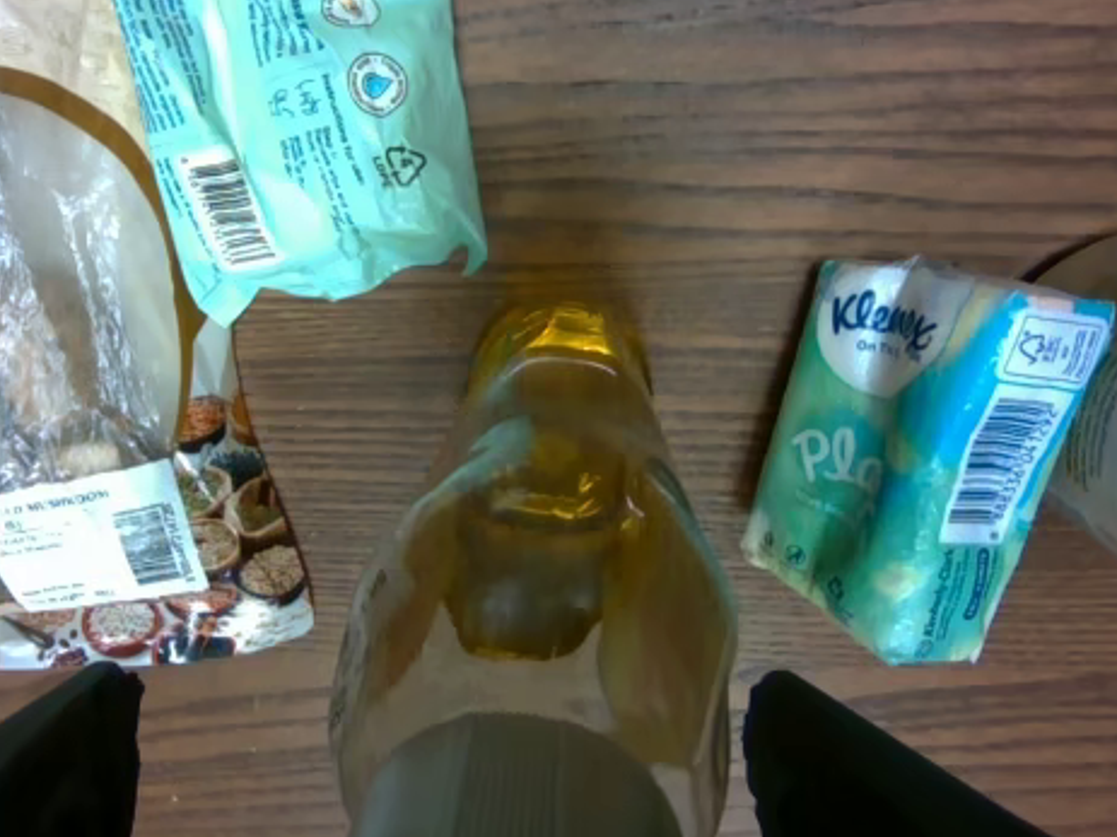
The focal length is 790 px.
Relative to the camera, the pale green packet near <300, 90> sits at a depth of six inches.
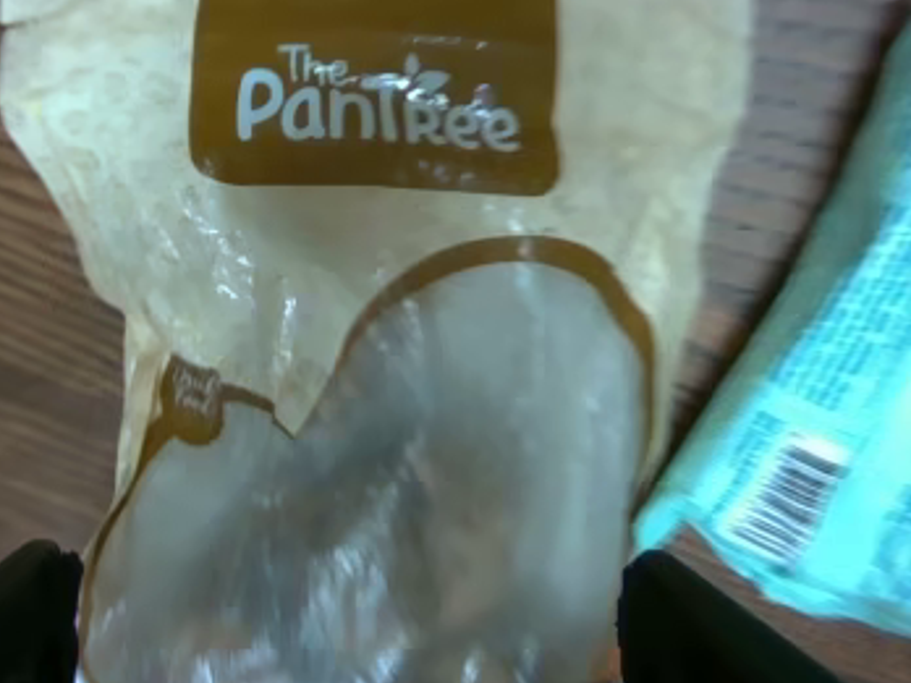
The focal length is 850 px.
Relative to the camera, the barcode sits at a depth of seven inches.
